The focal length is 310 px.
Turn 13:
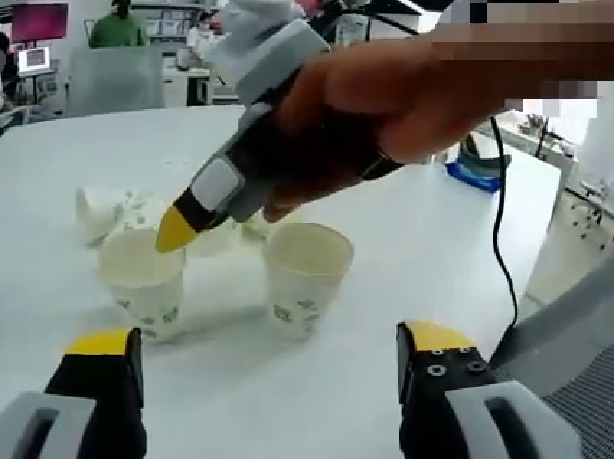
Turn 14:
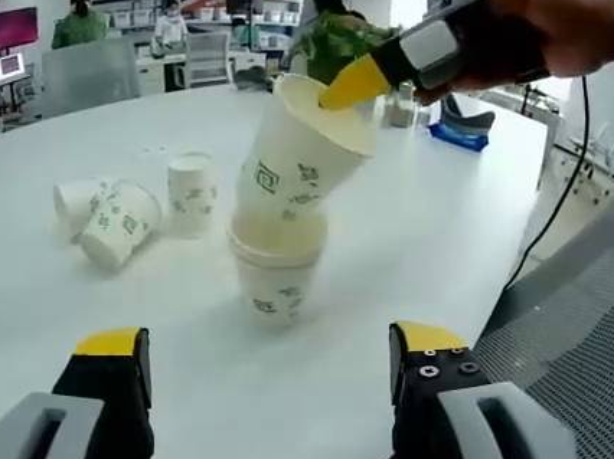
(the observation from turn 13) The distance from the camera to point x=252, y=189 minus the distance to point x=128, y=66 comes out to -82.9 cm.
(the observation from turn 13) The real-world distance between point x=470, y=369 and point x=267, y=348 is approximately 21.6 cm.
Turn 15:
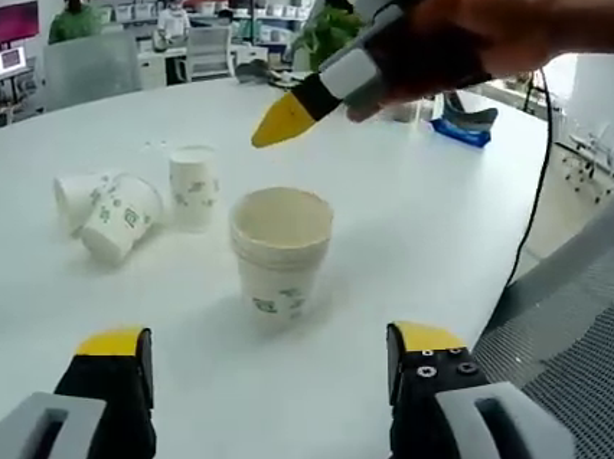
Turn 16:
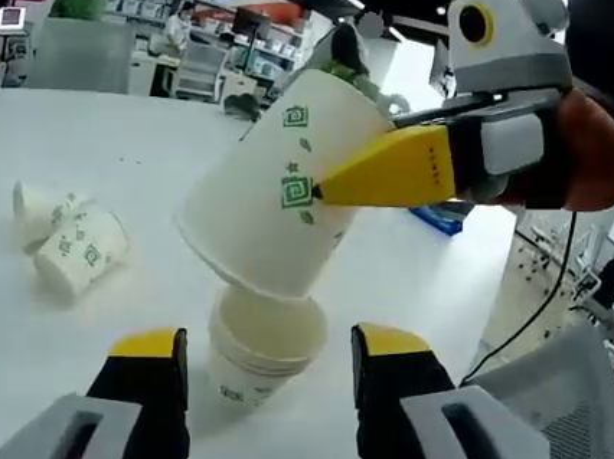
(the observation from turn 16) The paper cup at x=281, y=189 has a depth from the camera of 10.6 cm.
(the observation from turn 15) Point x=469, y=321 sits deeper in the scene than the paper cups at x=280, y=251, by 7.7 cm.
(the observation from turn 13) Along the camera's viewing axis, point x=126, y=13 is 152.1 cm out.
